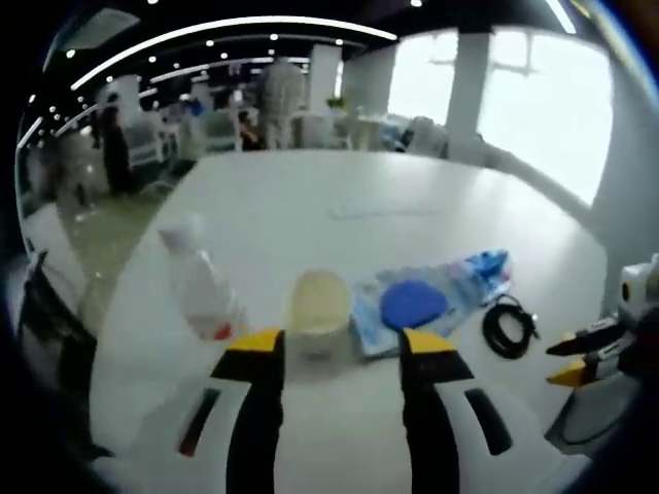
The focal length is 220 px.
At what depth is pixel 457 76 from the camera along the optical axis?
1.966 m

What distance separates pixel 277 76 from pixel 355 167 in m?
1.951

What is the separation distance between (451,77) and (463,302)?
347.7cm

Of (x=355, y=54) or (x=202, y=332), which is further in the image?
(x=355, y=54)

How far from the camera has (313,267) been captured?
338 millimetres

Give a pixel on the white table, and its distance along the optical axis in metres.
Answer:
(308, 206), 0.494 metres

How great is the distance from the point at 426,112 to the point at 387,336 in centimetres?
376.3

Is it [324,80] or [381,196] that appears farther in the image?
[324,80]

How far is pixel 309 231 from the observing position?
41.5cm

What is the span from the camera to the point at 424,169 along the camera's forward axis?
0.918 meters

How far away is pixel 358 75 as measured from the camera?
4.105 metres

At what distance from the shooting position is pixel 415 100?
9.990ft

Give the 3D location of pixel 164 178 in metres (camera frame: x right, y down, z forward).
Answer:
(-2.161, -0.788, 1.998)

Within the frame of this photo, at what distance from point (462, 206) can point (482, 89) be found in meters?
2.503

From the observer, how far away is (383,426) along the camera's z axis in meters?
0.157

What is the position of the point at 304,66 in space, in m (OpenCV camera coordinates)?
(-0.796, -4.141, 3.889)

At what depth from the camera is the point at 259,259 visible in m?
0.336

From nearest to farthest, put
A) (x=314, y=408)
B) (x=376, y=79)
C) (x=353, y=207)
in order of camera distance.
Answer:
(x=314, y=408), (x=353, y=207), (x=376, y=79)
